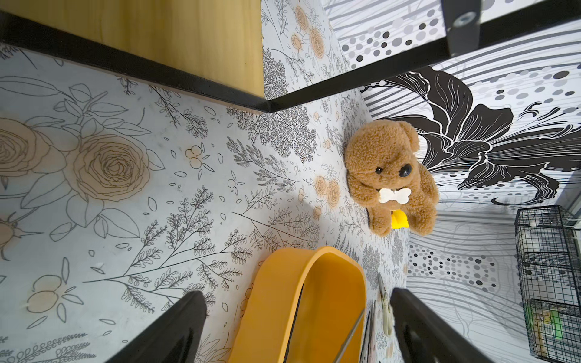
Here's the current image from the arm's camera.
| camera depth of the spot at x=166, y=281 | 15 centimetres |
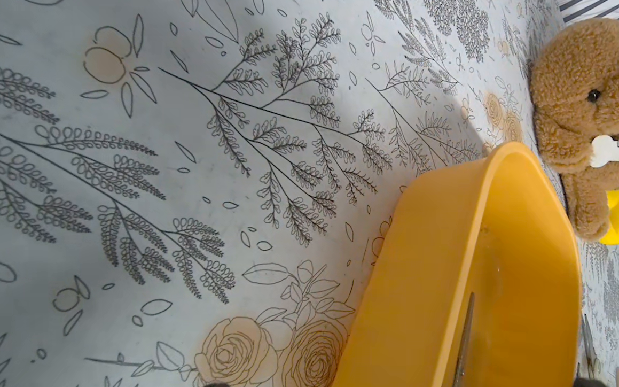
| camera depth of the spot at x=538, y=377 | 22 centimetres |
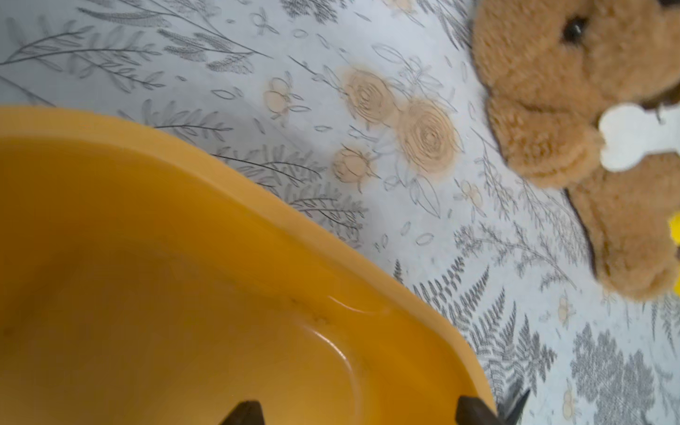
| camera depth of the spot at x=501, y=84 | 19 centimetres |
